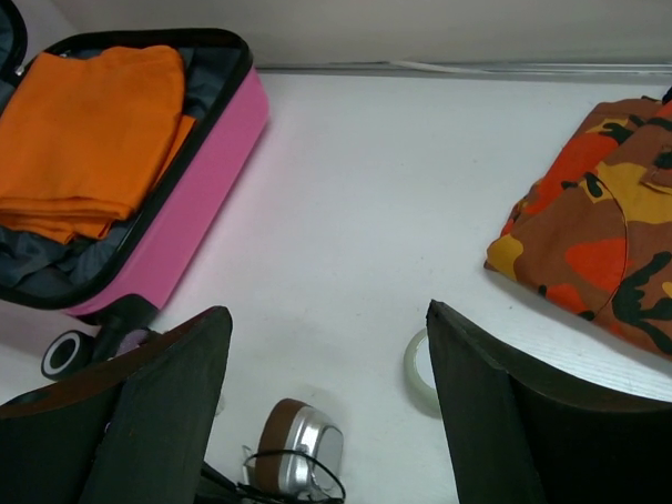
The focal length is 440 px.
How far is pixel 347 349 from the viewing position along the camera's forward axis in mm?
428

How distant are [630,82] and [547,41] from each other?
0.12m

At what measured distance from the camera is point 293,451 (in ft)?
1.04

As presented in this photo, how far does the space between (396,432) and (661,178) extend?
34.3 cm

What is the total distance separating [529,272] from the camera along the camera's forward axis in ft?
1.27

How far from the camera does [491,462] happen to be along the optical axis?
0.09m

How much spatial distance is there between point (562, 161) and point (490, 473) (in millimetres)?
446

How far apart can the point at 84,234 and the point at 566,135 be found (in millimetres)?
609

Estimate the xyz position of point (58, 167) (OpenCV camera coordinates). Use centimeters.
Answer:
(-38.8, -11.9, 61.5)

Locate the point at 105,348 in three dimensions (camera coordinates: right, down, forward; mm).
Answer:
(-242, 101, 460)

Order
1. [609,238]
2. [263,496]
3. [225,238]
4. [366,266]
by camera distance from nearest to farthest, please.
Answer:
[263,496]
[609,238]
[366,266]
[225,238]

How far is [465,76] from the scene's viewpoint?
1.986 ft

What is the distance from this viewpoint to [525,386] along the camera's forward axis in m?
0.07

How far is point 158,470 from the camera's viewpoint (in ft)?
0.30

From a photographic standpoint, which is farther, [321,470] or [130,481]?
[321,470]

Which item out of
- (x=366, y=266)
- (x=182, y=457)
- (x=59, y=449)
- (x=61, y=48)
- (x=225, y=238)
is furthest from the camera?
(x=61, y=48)

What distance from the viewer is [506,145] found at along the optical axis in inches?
20.24

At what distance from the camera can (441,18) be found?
58.6cm

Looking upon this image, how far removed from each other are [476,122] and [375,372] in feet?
1.11

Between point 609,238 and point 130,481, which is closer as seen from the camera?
point 130,481

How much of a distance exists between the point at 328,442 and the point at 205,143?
34.1cm

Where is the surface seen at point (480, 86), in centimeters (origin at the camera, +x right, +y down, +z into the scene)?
(19.3, -22.1, 58.1)

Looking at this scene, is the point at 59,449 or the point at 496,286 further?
the point at 496,286
